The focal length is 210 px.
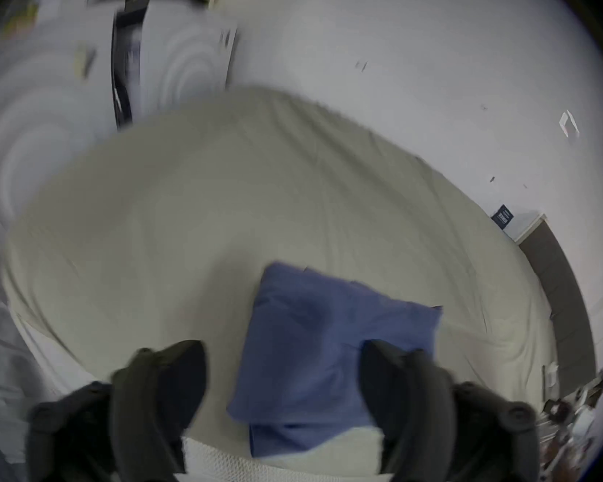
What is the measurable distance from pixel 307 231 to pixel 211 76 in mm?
885

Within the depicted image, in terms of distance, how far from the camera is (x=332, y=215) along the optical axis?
33.8 centimetres

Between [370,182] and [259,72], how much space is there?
0.918 metres

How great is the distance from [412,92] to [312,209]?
37.54 inches

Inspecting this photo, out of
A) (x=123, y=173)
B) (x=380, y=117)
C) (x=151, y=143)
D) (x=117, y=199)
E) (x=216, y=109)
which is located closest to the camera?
(x=117, y=199)

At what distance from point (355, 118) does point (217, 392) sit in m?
1.148

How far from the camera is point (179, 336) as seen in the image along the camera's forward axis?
162 mm

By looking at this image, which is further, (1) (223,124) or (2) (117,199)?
(1) (223,124)

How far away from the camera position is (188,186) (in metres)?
0.274

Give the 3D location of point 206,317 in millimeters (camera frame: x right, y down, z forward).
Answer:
(-95, 77, 183)

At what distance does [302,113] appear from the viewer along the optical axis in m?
0.627

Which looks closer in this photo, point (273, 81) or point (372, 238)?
point (372, 238)

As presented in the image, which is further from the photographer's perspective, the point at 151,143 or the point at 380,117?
the point at 380,117

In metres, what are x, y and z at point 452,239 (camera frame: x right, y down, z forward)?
(0.411, -0.009, 0.470)

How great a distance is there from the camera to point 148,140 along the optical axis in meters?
0.310

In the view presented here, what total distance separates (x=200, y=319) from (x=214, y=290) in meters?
0.036

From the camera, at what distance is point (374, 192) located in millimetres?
435

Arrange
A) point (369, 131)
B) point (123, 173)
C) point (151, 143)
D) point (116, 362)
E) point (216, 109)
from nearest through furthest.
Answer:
point (116, 362) < point (123, 173) < point (151, 143) < point (216, 109) < point (369, 131)

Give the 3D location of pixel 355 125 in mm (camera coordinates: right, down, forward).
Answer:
(238, -492, 782)

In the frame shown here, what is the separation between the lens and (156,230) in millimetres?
216

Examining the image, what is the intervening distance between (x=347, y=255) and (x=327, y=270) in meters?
0.046

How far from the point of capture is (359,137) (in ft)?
2.195

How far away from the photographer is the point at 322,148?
481 mm
